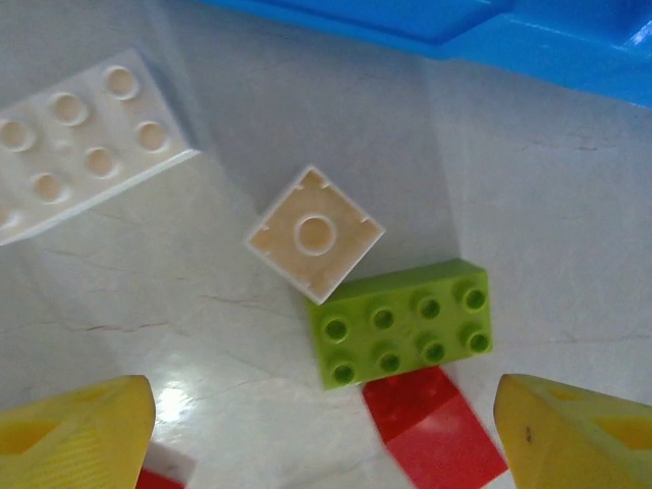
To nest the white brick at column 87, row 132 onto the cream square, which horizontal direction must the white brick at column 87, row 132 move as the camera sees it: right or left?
Right.
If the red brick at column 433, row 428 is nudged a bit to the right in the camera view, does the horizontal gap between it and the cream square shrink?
No.
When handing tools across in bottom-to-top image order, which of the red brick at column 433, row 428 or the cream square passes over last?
The cream square.
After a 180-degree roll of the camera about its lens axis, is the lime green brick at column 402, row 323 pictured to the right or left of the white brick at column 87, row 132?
Left.
